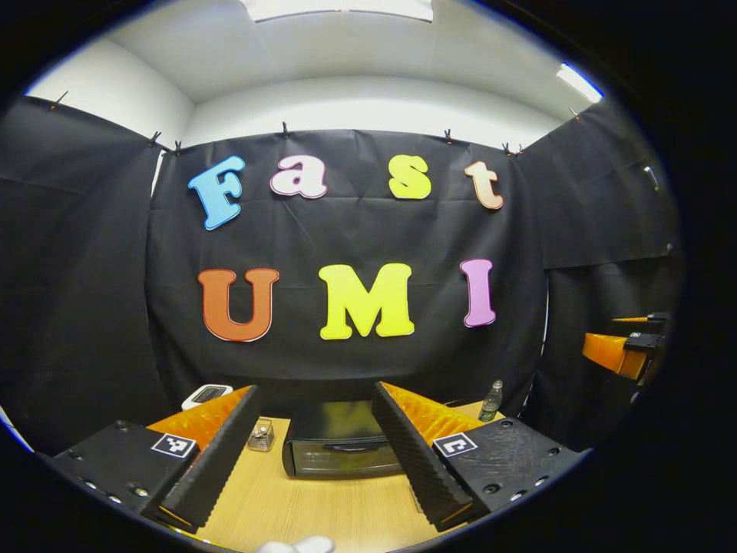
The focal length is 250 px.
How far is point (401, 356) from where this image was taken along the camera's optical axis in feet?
2.852

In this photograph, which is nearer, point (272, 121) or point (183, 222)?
point (183, 222)

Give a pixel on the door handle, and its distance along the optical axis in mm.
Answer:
(344, 447), 385 mm

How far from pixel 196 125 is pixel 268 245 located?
1096mm

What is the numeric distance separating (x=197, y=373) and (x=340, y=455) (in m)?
0.705

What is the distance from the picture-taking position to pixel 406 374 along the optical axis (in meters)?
0.860

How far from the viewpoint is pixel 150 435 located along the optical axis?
44 mm

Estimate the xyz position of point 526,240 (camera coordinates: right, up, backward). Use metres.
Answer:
(0.775, 0.199, -0.997)

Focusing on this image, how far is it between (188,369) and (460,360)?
1.114 metres

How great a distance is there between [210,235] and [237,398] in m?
0.919

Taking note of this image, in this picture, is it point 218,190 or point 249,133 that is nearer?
point 218,190

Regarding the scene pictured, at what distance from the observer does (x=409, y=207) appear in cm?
95.3

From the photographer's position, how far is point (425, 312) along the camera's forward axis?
0.915 m

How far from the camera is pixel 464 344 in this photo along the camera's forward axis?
918 millimetres

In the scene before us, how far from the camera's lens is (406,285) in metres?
0.919

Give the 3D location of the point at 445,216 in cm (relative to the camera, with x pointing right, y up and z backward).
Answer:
(33.1, 27.8, -96.8)

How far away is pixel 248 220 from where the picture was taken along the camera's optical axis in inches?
32.96
